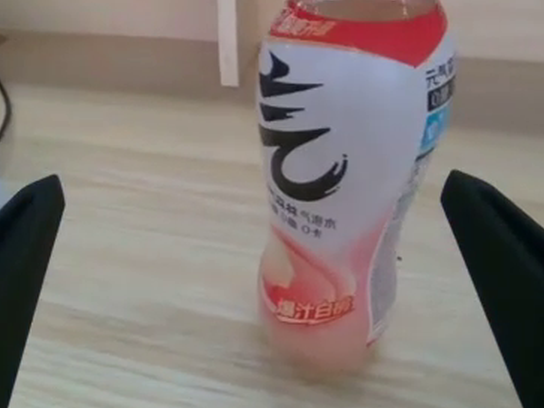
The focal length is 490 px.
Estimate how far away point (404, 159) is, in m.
0.153
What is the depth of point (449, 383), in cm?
24.2
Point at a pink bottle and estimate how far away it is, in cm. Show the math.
Position in the image: (350, 163)
Opposite edges: (263, 156), (429, 156)
Apparent span = 429 - 263 = 166 px
Physical span ≈ 5.5 cm
Distance = focal length · physical span / apparent span = 490 · 5.5 / 166 = 16.2 cm
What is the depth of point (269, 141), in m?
0.168
